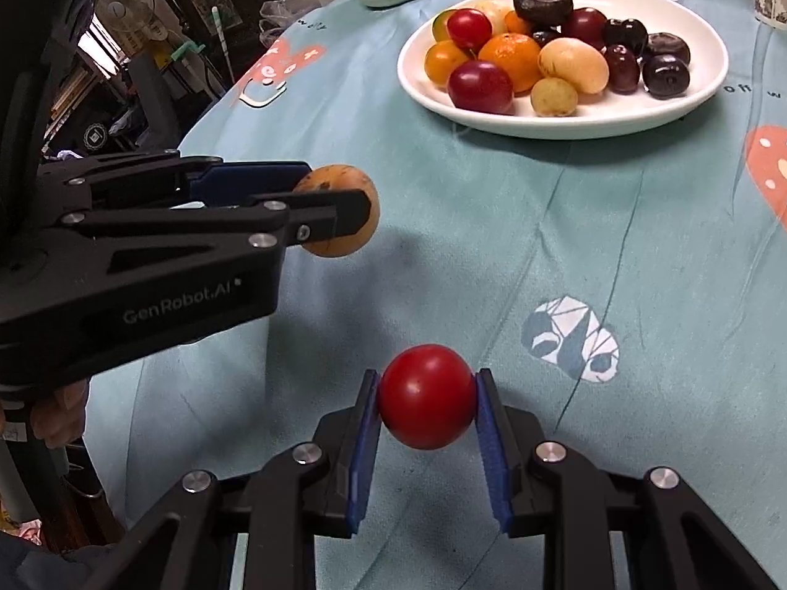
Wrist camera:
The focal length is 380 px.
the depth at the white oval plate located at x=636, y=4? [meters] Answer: 0.235 m
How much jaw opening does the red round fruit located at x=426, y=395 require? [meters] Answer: 0.029 m
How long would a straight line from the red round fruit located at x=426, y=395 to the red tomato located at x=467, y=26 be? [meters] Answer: 0.235 m
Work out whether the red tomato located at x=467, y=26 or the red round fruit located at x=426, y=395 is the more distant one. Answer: the red tomato
